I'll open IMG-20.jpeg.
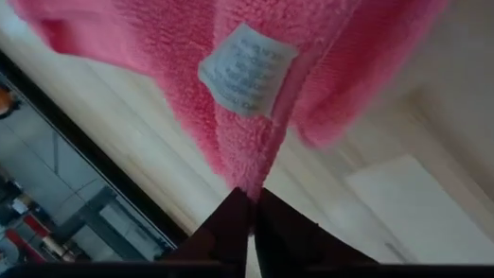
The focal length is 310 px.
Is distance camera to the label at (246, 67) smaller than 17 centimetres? yes
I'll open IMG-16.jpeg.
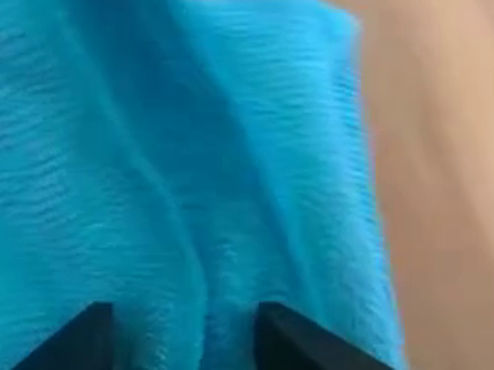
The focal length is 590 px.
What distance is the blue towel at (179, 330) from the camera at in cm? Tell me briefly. Roughly 11.1 centimetres from the viewpoint.
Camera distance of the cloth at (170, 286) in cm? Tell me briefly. The camera is 11.3 centimetres from the cloth at (170, 286).
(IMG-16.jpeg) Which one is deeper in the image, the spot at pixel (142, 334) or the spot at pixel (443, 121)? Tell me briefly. Farther: the spot at pixel (443, 121)
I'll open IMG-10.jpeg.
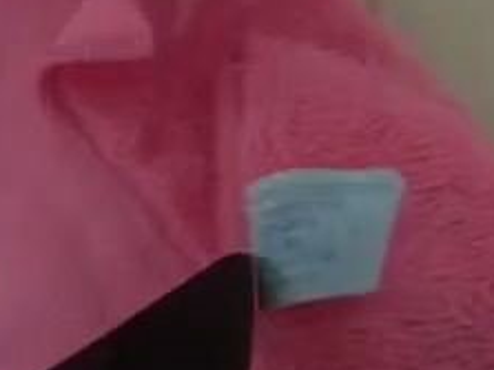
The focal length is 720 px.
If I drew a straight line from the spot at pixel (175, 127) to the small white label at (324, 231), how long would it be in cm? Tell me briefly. Close to 5.2 centimetres.
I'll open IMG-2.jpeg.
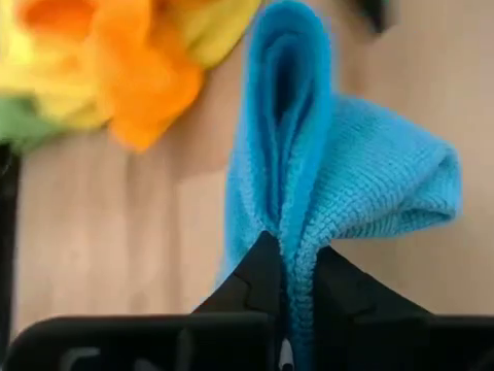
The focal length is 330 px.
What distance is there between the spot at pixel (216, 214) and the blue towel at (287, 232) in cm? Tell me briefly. About 13.7 centimetres.
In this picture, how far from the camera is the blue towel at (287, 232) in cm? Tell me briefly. Close to 8.6 centimetres.
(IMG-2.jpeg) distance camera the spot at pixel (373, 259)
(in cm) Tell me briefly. About 16.7 centimetres from the camera.
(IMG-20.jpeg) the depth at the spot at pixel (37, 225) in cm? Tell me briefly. 288.1 centimetres or so.
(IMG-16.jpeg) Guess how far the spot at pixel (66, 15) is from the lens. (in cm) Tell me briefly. 11.6 centimetres from the camera.
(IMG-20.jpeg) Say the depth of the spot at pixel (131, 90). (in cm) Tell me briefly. Somewhere near 23.8 centimetres.
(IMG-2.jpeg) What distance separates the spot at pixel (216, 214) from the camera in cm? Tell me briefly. The spot at pixel (216, 214) sits about 21.9 centimetres away.
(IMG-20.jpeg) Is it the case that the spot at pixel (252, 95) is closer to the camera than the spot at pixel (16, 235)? yes
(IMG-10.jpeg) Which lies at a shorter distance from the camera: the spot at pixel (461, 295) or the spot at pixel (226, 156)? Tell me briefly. The spot at pixel (461, 295) is the nearer one.
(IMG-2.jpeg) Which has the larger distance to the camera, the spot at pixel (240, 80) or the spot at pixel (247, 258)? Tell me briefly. I think the spot at pixel (240, 80).
